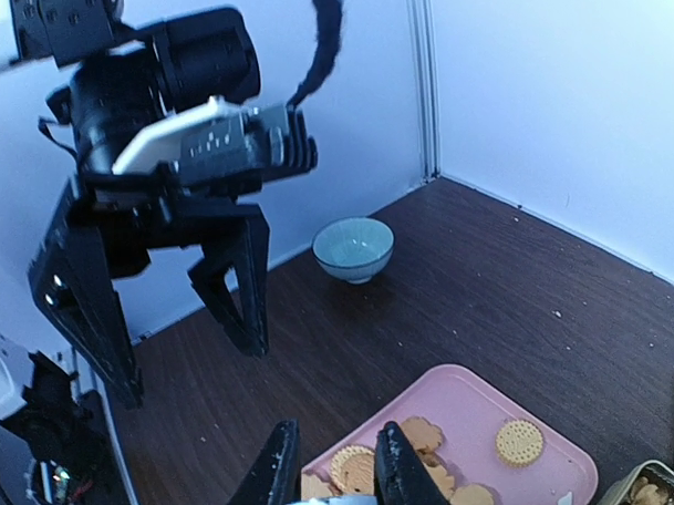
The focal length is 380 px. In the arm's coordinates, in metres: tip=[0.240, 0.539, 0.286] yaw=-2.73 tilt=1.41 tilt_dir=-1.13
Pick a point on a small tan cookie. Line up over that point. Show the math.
Small tan cookie: at (519, 439)
Going straight down, the gripper lands: below the picture
Error right in the picture ≈ 0.133 m
Error up in the picture ≈ 0.092 m
Picture right, in the arm's axes = (cos(yaw), sin(yaw)) = (cos(-2.73), sin(-2.73)) = (-0.916, -0.400)
Picture up, in the arm's axes = (-sin(yaw), cos(yaw)) = (0.400, -0.916)
Move = error right · picture right + error up · picture up = 0.133 · (-0.916, -0.400) + 0.092 · (0.400, -0.916) = (-0.085, -0.137) m
New position = tip + move = (0.240, 0.539) + (-0.085, -0.137) = (0.155, 0.402) m
Length of the move = √((-0.085)² + (-0.137)²) = 0.161 m
Already lined up (within 0.02 m)? 0.161 ≥ 0.02, so no
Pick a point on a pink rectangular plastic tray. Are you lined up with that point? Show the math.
Pink rectangular plastic tray: at (450, 394)
Going straight down, the gripper lands: below the picture
Error right in the picture ≈ 0.078 m
Error up in the picture ≈ 0.161 m
Picture right, in the arm's axes = (cos(yaw), sin(yaw)) = (cos(-2.73), sin(-2.73)) = (-0.916, -0.400)
Picture up, in the arm's axes = (-sin(yaw), cos(yaw)) = (0.400, -0.916)
Move = error right · picture right + error up · picture up = 0.078 · (-0.916, -0.400) + 0.161 · (0.400, -0.916) = (-0.007, -0.179) m
New position = tip + move = (0.240, 0.539) + (-0.007, -0.179) = (0.233, 0.360) m
Length of the move = √((-0.007)² + (-0.179)²) = 0.179 m
Lined up (within 0.02 m)? 0.179 ≥ 0.02, so no
